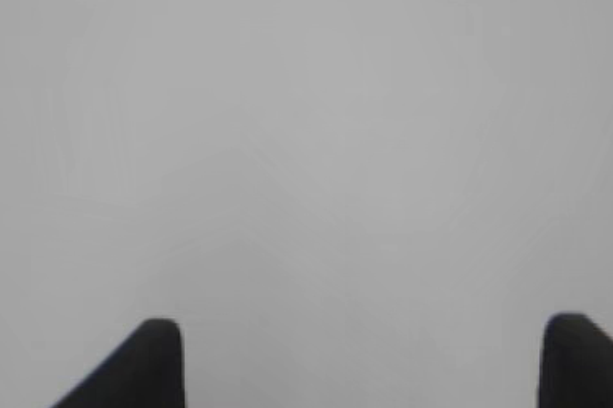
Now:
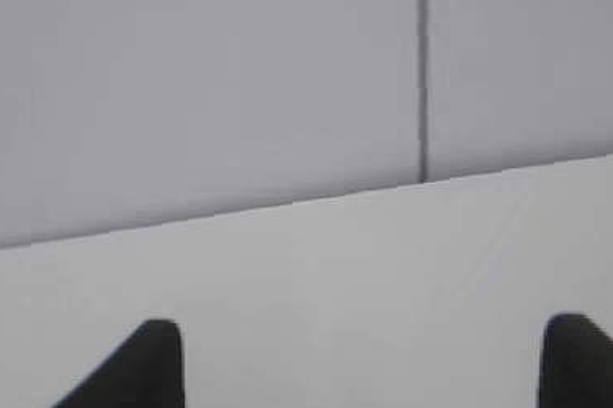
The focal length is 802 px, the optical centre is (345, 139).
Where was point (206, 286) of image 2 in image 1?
out of view
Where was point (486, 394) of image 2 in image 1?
out of view
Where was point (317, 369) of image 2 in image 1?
out of view
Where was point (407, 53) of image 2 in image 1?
out of view
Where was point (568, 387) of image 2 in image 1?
on the gripper
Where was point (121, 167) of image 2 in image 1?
out of view
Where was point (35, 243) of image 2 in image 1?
out of view
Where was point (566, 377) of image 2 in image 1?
on the gripper
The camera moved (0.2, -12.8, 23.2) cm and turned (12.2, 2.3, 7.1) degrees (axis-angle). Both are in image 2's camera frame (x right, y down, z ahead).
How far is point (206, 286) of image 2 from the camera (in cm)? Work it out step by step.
Match in image 1: out of view, so can't triangulate
Depth: about 44.1 cm
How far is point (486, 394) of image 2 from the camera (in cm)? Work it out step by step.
Match in image 1: out of view, so can't triangulate
Depth: about 36.9 cm
